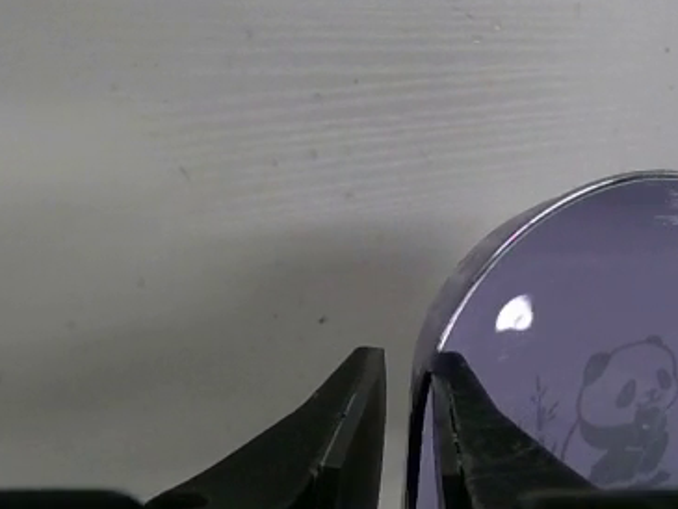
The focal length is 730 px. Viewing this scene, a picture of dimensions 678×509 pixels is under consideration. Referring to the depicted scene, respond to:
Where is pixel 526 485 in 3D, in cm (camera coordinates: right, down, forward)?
(2.0, 2.5, 7.6)

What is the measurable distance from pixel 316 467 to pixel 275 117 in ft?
0.600

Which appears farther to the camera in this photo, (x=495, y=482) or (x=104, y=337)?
(x=104, y=337)

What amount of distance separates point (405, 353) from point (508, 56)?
0.121 m

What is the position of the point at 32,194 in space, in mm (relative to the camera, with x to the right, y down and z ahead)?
(-96, -19, 244)

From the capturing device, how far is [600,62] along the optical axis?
273 mm

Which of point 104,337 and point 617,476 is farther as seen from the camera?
point 104,337

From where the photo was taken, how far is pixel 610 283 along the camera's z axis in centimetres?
17.7

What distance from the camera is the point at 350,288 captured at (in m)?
0.277

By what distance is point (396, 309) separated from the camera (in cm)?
28.4

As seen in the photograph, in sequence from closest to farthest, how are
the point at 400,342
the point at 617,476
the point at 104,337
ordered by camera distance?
1. the point at 617,476
2. the point at 104,337
3. the point at 400,342

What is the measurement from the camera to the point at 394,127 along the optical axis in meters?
0.263

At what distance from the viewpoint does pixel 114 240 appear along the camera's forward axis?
254mm

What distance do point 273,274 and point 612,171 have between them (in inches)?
5.61

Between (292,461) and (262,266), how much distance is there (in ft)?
0.597

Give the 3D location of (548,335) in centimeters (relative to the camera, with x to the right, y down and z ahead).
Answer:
(5.3, 2.0, 17.7)

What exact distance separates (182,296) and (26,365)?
5.6cm

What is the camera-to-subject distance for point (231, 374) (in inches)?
10.90

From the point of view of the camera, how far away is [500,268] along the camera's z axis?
169mm

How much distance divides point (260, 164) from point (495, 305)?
11.5cm

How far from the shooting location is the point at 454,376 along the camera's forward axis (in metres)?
0.122

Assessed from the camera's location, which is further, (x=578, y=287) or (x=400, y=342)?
(x=400, y=342)

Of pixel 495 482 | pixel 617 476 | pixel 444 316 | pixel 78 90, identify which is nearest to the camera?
pixel 495 482
